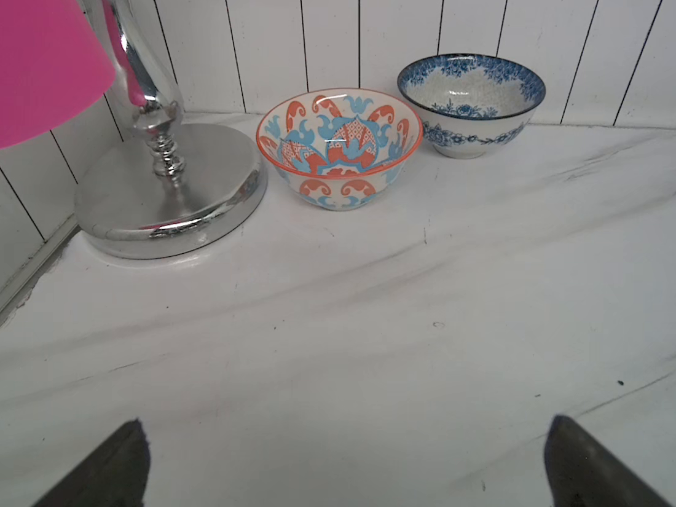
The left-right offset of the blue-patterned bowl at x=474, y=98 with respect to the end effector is 13.4 cm to the right.
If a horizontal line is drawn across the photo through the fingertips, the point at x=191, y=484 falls below it.
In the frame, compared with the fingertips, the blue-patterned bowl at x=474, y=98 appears higher.
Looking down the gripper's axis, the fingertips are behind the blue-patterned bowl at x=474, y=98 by 31.7 cm.
